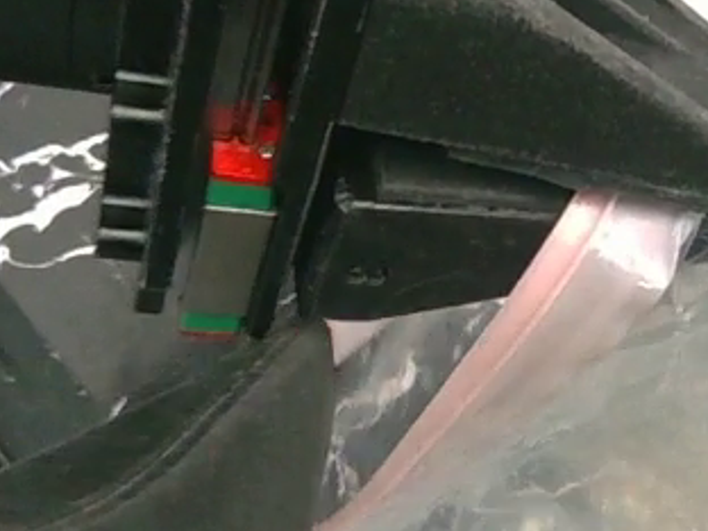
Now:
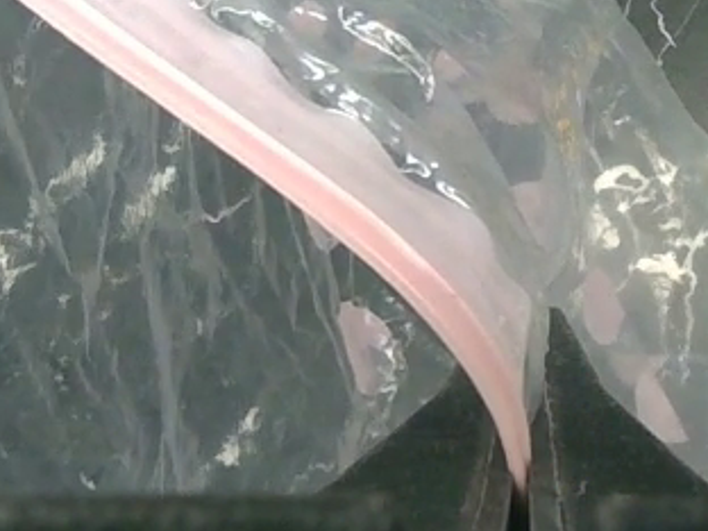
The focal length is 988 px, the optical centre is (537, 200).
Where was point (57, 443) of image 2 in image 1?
out of view
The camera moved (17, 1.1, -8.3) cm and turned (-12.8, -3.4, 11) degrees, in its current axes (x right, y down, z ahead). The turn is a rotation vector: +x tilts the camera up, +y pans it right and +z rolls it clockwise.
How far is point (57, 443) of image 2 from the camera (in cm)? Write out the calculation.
Same point in image 1: out of view, so can't triangulate
Depth ≈ 40.0 cm
